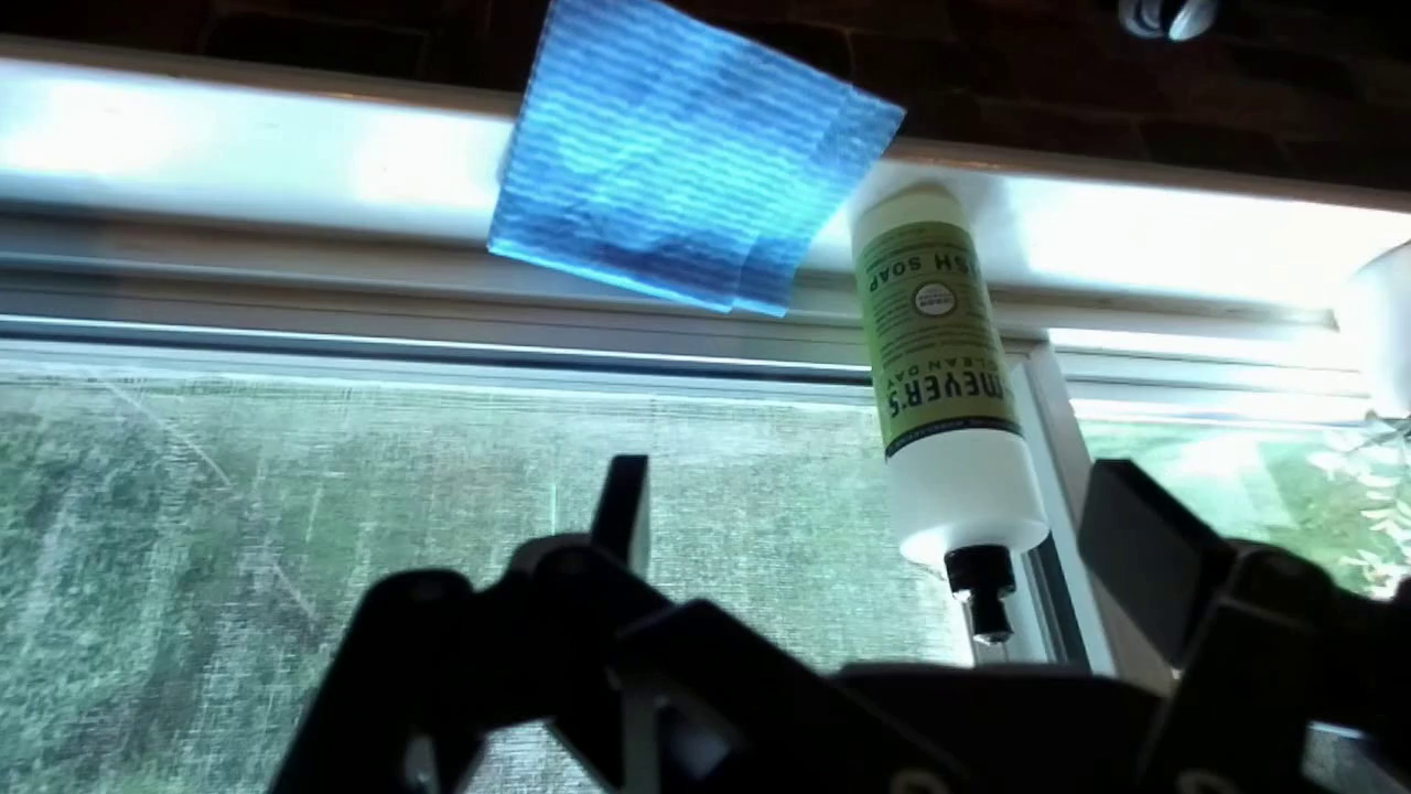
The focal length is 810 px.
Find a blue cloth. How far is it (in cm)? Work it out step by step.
Pixel: (684, 164)
Edge pixels: (521, 110), (839, 209)
Size in pixels = √((839 − 521)² + (209 − 110)²) = 333 px
True size ≈ 15.9 cm
Distance = focal length × true size / size in pixels = 810 × 15.9 / 333 = 38.7 cm
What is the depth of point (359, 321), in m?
0.419
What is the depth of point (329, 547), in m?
0.410
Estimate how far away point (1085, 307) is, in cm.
49.8
